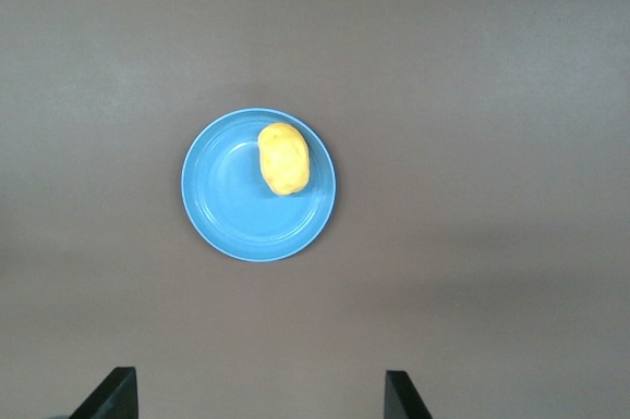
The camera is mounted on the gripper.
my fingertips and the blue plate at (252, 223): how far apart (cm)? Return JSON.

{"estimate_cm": 41.6}

